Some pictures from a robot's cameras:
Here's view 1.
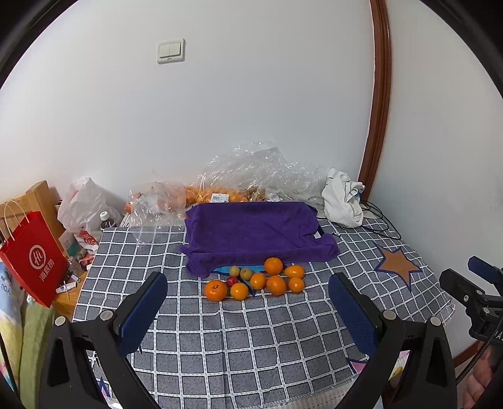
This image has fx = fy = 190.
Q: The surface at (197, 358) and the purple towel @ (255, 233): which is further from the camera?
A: purple towel @ (255, 233)
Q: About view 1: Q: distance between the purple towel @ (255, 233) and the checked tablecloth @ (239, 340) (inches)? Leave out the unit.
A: 11.3
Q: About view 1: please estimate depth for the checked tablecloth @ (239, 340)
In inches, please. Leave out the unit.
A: 10.9
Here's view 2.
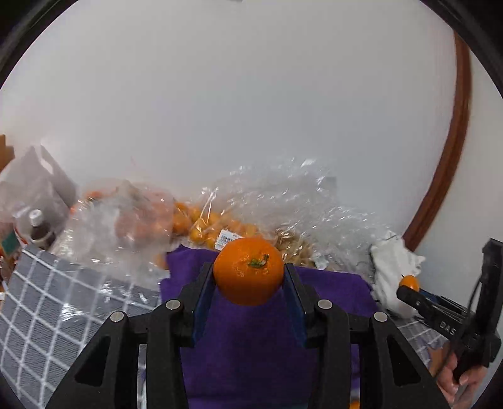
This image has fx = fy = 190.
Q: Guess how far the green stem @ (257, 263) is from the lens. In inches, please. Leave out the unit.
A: 3.9
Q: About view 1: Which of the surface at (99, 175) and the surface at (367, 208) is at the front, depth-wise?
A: surface at (99, 175)
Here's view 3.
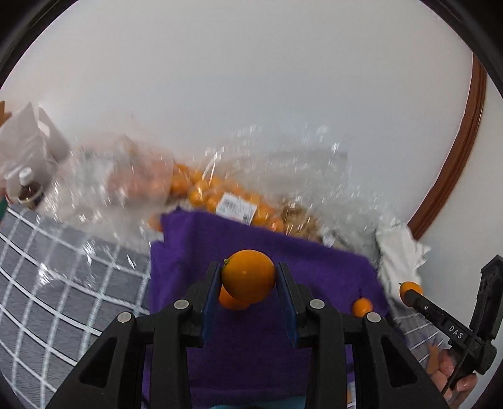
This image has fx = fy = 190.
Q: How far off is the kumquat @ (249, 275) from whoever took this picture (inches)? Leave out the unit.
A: 4.3
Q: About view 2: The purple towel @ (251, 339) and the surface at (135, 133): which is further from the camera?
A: surface at (135, 133)
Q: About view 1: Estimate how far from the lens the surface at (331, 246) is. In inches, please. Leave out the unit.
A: 17.0
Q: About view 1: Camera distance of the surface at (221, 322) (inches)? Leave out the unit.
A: 11.8
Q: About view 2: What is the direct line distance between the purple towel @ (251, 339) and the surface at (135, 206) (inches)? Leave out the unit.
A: 10.0
